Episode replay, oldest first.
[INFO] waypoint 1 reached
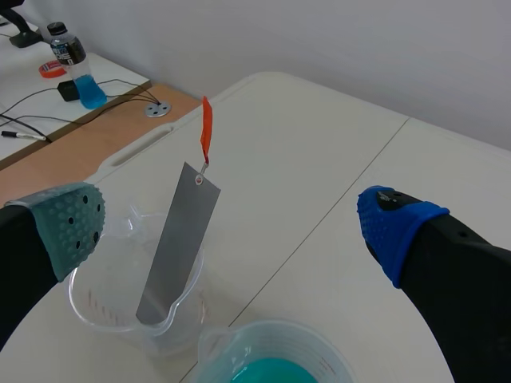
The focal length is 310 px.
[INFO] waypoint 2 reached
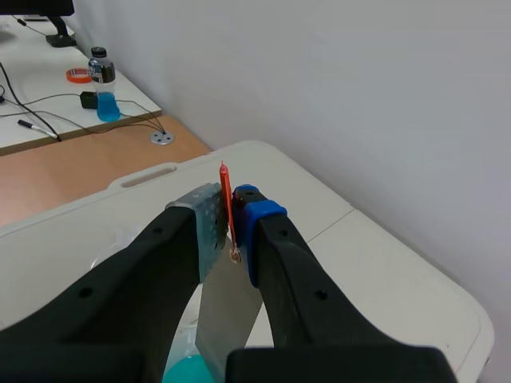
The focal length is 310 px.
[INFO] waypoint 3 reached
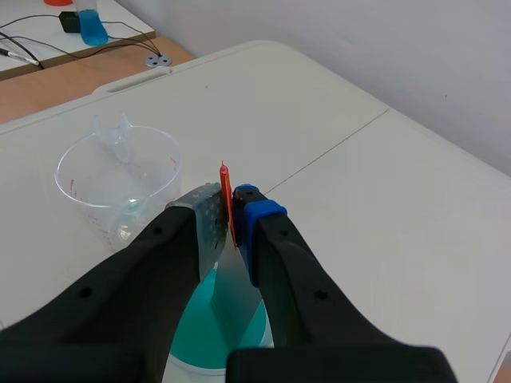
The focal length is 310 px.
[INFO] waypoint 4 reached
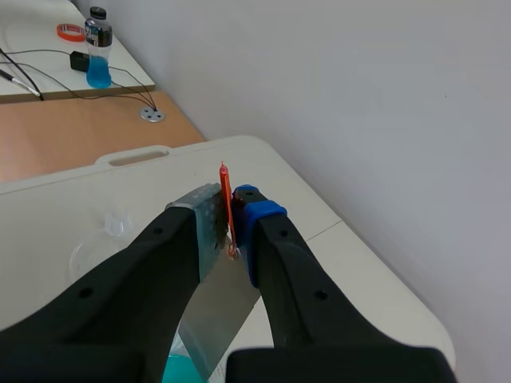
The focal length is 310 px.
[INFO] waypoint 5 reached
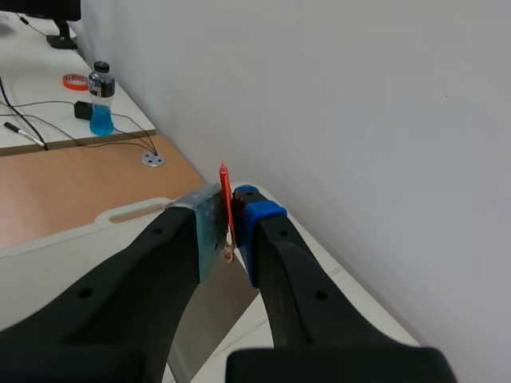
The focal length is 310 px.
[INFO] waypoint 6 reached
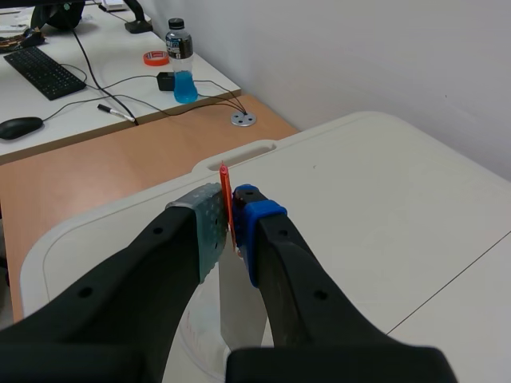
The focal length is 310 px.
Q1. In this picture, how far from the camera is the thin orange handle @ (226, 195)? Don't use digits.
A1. Thirteen centimetres.

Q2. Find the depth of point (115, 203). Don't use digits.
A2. Thirty-six centimetres.

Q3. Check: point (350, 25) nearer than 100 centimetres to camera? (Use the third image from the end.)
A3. Yep.

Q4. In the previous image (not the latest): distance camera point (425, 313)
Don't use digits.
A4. Fifty-eight centimetres.

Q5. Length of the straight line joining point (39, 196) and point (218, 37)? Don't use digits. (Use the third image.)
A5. Sixty-four centimetres.

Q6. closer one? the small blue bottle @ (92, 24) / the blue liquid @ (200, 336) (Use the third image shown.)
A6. The blue liquid.

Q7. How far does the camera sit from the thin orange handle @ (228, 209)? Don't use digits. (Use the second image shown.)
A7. Thirteen centimetres.

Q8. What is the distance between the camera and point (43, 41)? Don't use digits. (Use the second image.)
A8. One hundred thirty-five centimetres.

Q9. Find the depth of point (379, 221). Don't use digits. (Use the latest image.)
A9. Thirty-six centimetres.

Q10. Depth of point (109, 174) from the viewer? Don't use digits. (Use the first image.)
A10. Forty-one centimetres.

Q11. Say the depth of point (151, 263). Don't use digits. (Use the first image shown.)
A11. Twenty-seven centimetres.

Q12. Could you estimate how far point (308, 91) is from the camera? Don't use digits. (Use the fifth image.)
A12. Sixty-four centimetres.

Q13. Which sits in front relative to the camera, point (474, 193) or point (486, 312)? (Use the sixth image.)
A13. Point (486, 312).

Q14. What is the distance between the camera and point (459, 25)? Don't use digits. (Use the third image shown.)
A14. Forty-three centimetres.

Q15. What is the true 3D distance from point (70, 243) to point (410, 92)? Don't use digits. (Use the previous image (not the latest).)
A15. Fifty-eight centimetres.

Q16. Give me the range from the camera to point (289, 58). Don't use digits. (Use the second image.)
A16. Sixty-six centimetres.

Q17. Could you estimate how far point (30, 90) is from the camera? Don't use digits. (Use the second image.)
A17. One hundred six centimetres.

